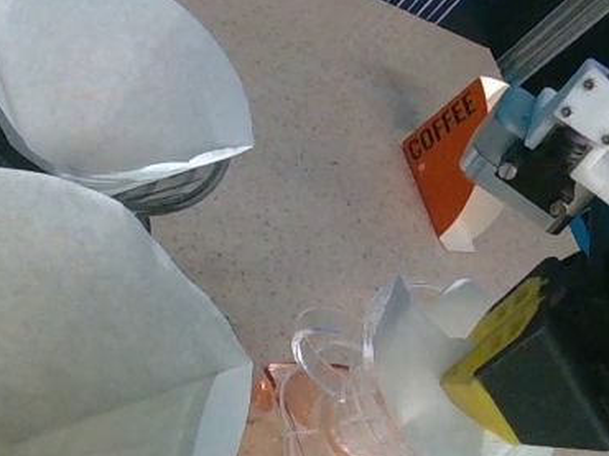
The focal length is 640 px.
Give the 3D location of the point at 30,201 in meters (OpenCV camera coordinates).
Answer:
(-0.072, -0.007, 0.173)

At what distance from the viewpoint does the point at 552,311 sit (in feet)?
0.703

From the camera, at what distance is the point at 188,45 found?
0.271 metres

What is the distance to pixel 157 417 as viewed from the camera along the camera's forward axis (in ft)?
0.617

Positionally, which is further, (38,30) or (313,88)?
(313,88)

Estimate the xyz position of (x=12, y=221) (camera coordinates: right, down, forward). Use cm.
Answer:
(-7.8, -0.1, 17.5)

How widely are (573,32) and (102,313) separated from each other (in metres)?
0.892

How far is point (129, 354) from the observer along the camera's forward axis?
192 mm

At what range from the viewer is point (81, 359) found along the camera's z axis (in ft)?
0.647

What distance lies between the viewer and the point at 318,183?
56.7cm

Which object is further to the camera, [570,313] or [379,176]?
[379,176]

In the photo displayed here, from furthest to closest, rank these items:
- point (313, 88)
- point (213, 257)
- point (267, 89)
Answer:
point (313, 88), point (267, 89), point (213, 257)

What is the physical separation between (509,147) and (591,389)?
0.090m

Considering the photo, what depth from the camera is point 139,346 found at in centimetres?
19.0

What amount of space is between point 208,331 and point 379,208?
0.432m

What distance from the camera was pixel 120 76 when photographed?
275 mm

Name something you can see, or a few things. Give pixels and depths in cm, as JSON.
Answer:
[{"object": "dripper", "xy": [353, 435], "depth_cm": 28.8}, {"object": "filter", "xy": [425, 384], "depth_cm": 25.8}]
